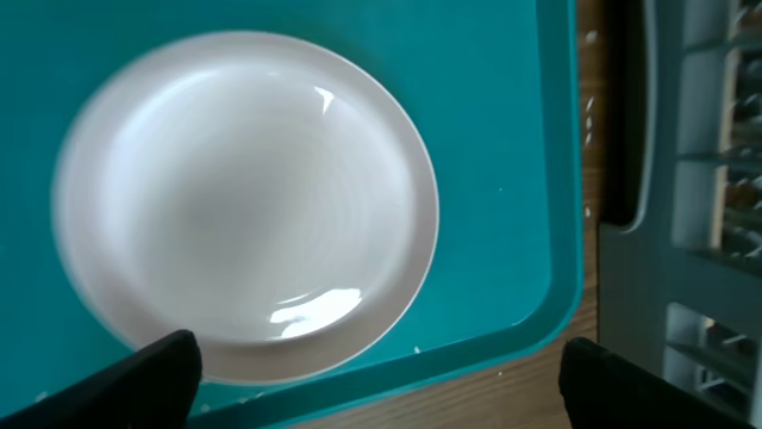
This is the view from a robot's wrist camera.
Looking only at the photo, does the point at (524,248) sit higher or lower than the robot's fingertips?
The point at (524,248) is higher in the photo.
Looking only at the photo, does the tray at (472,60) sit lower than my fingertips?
No.
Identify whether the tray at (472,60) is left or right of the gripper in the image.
The tray at (472,60)? right.
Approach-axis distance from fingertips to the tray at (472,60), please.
Roughly 160 millimeters ahead of the tips.
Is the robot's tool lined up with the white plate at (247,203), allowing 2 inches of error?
no
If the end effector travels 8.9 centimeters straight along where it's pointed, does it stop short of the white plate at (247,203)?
yes
